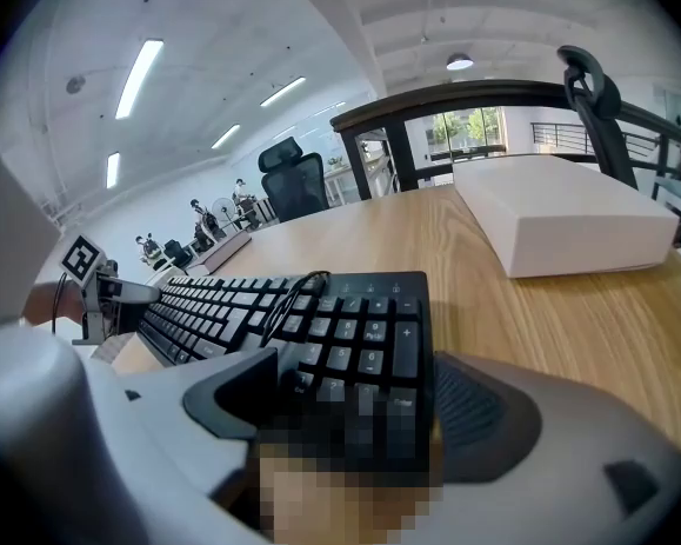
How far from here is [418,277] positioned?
127 mm

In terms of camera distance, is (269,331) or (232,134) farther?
(232,134)

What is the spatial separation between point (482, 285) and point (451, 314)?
0.045 metres

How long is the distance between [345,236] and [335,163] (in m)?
2.330

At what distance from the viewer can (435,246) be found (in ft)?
0.652

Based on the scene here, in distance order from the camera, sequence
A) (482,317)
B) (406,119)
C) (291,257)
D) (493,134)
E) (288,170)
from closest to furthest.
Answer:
(482,317) < (291,257) < (406,119) < (288,170) < (493,134)

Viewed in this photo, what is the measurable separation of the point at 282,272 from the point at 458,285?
10.08 inches

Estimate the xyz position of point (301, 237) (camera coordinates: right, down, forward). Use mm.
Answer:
(-92, -83, 408)

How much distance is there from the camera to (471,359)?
0.071 m

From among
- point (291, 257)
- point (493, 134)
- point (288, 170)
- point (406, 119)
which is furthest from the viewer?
point (493, 134)

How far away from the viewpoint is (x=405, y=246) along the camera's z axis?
0.223 metres

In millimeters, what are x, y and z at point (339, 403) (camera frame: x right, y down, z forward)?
(-2, 70, 84)

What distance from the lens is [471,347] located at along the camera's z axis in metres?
0.098

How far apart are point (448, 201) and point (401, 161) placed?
0.267 metres

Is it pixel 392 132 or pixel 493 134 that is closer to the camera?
pixel 392 132

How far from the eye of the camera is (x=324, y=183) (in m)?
1.189

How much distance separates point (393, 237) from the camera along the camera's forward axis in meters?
0.254

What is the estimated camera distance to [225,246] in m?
0.516

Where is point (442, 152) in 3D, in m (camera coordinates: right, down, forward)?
(3.555, -4.234, 4.868)

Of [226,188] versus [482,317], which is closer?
[482,317]

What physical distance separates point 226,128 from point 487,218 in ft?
21.564

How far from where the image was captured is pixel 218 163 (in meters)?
4.571

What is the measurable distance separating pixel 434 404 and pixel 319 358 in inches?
2.81
